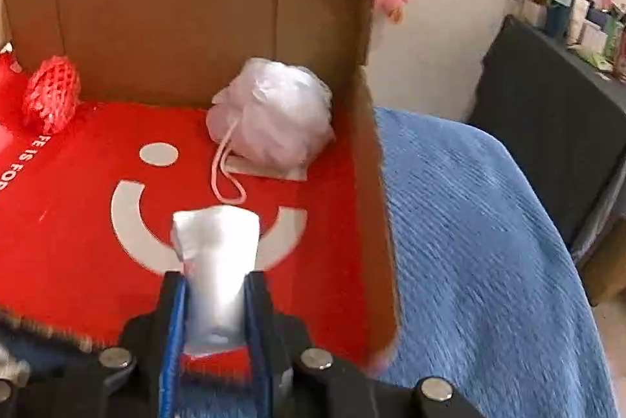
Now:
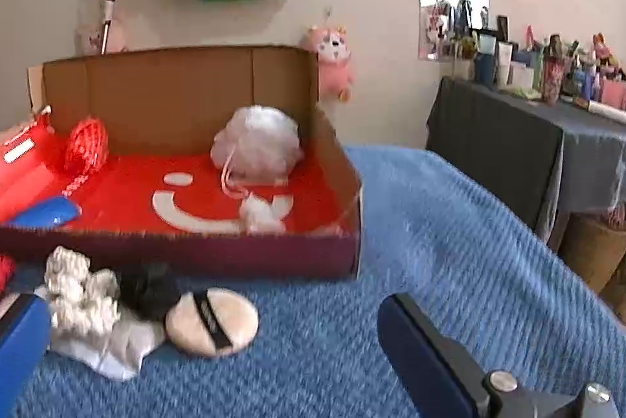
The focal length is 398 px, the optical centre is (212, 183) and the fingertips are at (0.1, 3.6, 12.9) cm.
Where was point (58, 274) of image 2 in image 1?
out of view
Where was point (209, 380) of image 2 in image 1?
out of view
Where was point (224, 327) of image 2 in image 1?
out of view
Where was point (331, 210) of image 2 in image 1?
[351, 267]
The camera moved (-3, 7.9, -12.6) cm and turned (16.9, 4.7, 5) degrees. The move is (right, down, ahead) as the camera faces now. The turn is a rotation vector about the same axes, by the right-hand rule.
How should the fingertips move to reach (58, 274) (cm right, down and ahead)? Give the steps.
Same point in image 1: out of view, so can't triangulate
Estimated depth ≈ 22.4 cm
Right of the camera ≈ -9.3 cm
Down from the camera ≈ 5.5 cm
Offset = (right, down, depth) − fingertips = (-9.3, 5.5, 22.4) − (0.1, 3.6, 12.9) = (-9.4, 1.9, 9.5) cm
Between the fingers? no
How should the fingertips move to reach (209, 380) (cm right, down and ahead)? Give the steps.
Same point in image 1: out of view, so can't triangulate
Estimated depth ≈ 18.8 cm
Right of the camera ≈ -0.1 cm
Down from the camera ≈ 10.1 cm
Offset = (right, down, depth) − fingertips = (-0.1, 10.1, 18.8) − (0.1, 3.6, 12.9) = (-0.2, 6.5, 5.9) cm
Between the fingers? no
